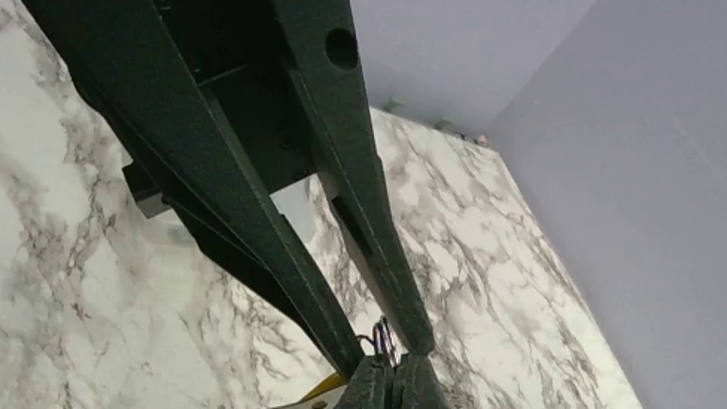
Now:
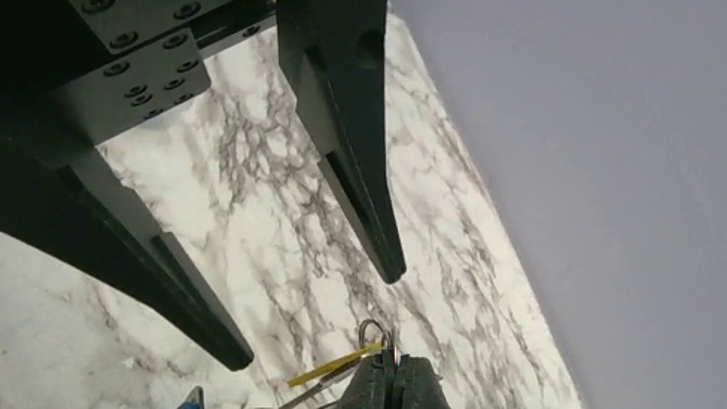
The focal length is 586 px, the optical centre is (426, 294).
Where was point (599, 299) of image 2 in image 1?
[711, 408]
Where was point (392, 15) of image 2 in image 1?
[487, 149]
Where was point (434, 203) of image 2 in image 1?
[532, 316]
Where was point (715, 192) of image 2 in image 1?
out of view
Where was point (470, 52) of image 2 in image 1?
[560, 176]
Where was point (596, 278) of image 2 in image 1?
[706, 386]
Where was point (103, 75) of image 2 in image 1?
moved
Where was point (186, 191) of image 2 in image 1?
hidden
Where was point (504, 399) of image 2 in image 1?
out of view
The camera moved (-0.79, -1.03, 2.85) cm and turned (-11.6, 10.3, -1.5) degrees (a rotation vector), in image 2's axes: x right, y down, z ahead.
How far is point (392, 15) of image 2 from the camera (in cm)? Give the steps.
Same point in image 1: (487, 149)
Lens distortion: small
Without the rotation = (487, 149) rotated by (11.6, -10.3, 1.5) degrees = (387, 15)
Shift in x = 387 - 392 = -5 px, too small to triangulate
Depth ≈ 85.9 cm
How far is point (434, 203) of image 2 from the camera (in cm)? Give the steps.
Same point in image 1: (532, 316)
Lens distortion: small
Without the rotation = (532, 316) rotated by (11.6, -10.3, 1.5) degrees = (427, 198)
Shift in x = 427 - 434 = -7 px, too small to triangulate
Depth ≈ 69.3 cm
